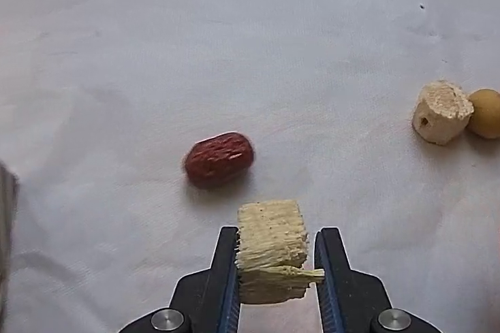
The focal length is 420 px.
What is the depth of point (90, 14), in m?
0.200
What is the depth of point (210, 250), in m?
0.157
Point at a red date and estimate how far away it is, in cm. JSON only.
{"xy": [215, 160], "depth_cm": 15.8}
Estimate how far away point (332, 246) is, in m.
0.107
